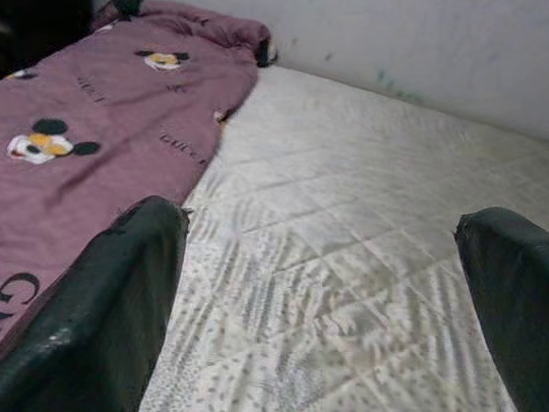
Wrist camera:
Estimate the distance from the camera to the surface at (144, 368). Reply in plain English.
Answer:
Around 81 millimeters.
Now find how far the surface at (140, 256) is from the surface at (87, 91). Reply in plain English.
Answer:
They're about 919 millimeters apart.
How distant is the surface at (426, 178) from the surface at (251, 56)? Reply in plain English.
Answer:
That's roughly 626 millimeters.
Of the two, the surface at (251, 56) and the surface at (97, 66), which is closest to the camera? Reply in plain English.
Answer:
Should be the surface at (97, 66).
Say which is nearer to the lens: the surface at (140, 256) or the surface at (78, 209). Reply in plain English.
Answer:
It looks like the surface at (140, 256) is nearer.
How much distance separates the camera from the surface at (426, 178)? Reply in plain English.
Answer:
I'd say 926 millimeters.
